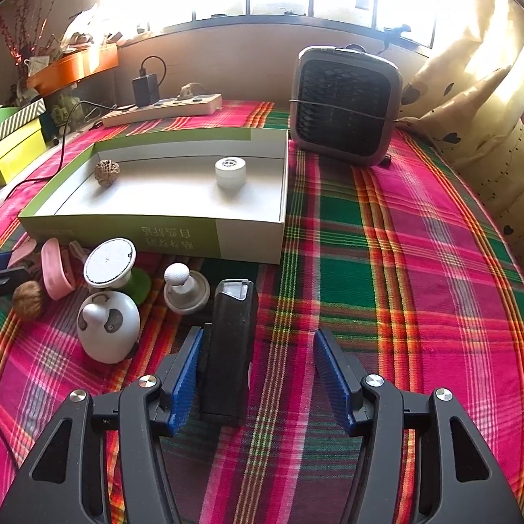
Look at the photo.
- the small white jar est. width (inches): 1
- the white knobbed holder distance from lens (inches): 5
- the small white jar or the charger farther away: charger
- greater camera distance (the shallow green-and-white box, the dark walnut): dark walnut
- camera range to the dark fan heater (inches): 8
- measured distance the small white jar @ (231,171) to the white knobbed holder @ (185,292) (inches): 5
